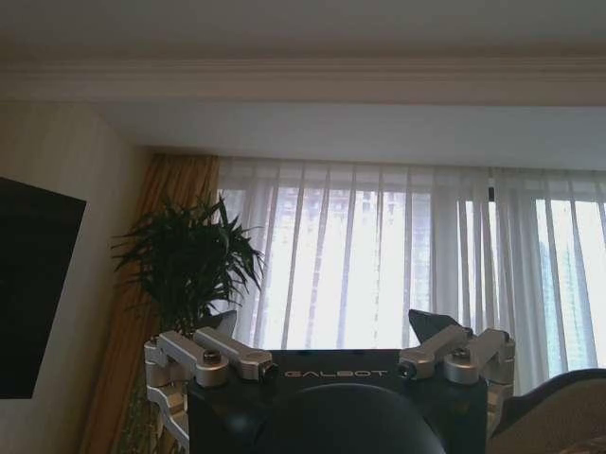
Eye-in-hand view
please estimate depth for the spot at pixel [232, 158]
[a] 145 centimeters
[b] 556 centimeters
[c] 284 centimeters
c

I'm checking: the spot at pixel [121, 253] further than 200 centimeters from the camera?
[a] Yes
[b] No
a

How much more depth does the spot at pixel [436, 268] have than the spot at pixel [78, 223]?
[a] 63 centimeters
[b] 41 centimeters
a

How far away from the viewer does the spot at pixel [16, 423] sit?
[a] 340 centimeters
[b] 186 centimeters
b

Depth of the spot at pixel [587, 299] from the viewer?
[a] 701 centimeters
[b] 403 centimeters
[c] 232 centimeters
c

